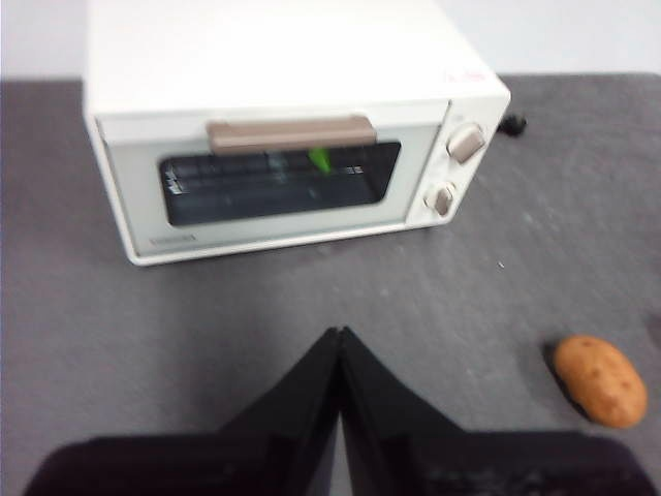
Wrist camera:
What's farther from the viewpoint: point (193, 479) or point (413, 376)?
point (413, 376)
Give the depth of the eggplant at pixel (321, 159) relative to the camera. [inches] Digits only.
17.8
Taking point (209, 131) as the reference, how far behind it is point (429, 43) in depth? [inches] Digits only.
4.4
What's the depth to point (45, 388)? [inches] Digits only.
16.0
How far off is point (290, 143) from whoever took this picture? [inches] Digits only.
14.3
